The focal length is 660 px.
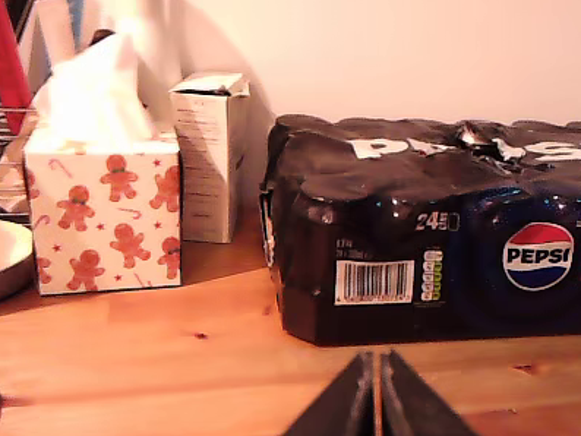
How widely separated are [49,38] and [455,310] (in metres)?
0.409

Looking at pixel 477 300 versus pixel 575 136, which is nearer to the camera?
pixel 477 300

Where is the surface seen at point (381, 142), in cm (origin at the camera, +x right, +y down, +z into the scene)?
(8.3, -7.0, 60.5)

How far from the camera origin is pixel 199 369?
0.476 meters

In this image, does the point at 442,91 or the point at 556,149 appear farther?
the point at 442,91

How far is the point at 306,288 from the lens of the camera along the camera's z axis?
19.42 inches

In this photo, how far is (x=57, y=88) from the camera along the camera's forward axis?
55.1cm

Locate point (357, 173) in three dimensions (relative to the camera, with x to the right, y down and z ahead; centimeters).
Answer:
(5.3, -3.5, 52.0)

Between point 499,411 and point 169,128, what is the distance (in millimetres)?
361

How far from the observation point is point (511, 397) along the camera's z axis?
45.3 cm

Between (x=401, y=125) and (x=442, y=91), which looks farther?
(x=442, y=91)

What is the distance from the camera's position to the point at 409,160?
0.555 metres

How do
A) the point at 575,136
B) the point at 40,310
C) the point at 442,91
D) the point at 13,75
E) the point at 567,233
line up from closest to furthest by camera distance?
the point at 567,233 → the point at 40,310 → the point at 13,75 → the point at 575,136 → the point at 442,91

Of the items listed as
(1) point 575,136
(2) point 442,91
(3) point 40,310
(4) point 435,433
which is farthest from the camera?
(2) point 442,91

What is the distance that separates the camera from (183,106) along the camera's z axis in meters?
0.612

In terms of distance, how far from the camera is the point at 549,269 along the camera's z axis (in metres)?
0.504

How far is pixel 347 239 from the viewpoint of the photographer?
475 mm

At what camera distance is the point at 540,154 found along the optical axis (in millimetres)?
603

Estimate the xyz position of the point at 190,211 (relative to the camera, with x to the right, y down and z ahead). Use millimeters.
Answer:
(-96, -6, 655)

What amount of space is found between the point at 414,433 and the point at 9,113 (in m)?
0.594

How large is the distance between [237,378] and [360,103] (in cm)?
36.7

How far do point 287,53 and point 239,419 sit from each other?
15.84 inches

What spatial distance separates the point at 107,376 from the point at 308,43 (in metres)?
0.394
